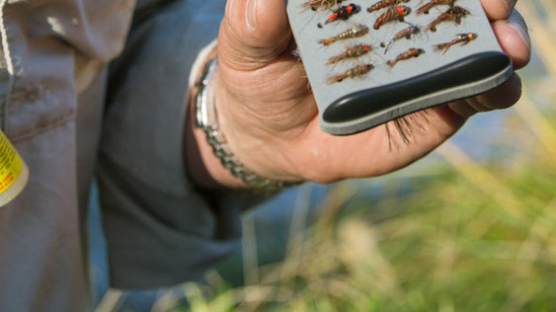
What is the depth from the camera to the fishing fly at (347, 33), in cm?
67.8
